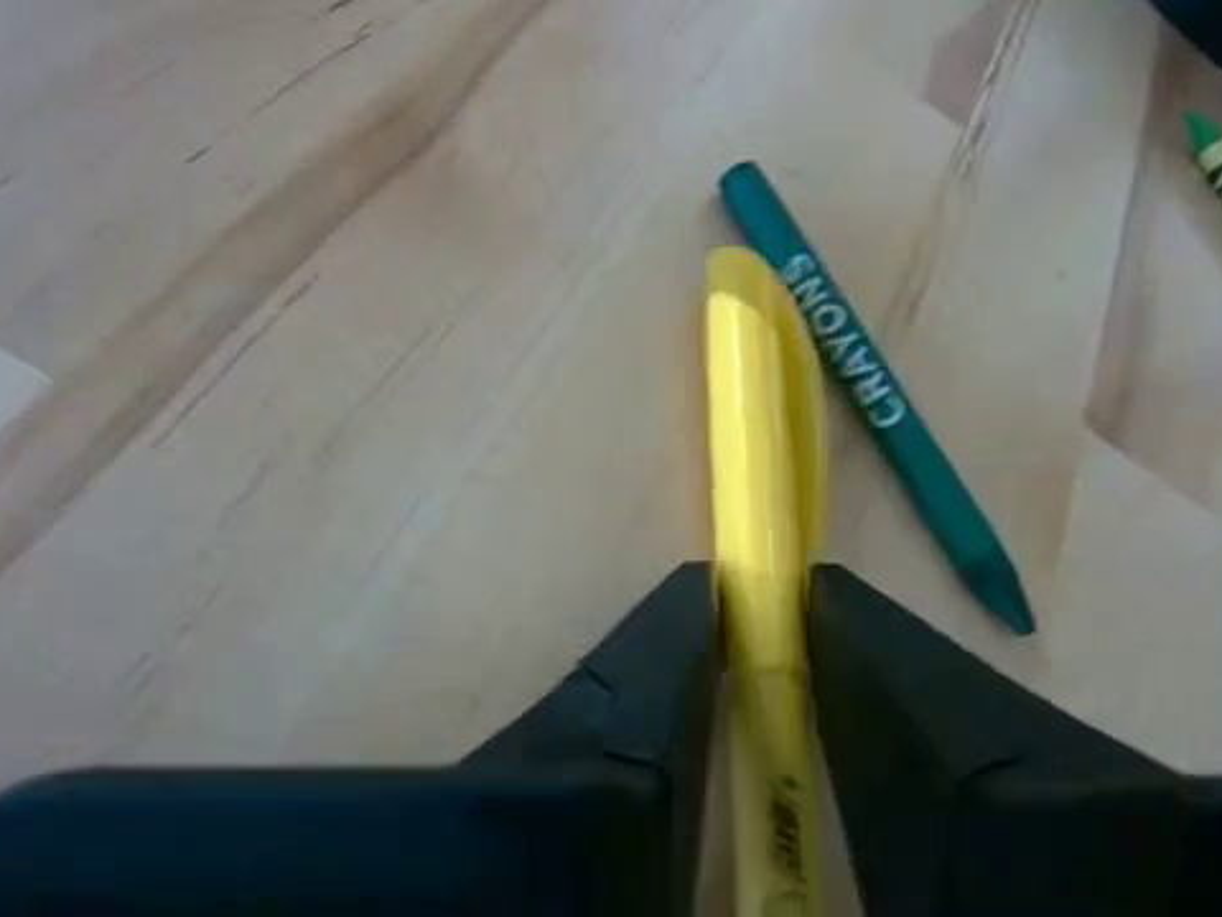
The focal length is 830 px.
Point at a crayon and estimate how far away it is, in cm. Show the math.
Position in the image: (877, 393)
Opposite edges: (731, 168), (1025, 633)
Apparent size = sqrt((1025 - 731)**2 + (633 - 168)**2) = 550 px
Actual size ~ 8.6 cm
Distance from the camera = focal length * actual size / apparent size = 830 * 8.6 / 550 = 13.0 cm
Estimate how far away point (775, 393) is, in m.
0.108
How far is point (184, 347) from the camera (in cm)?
9.6
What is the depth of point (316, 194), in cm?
10.9
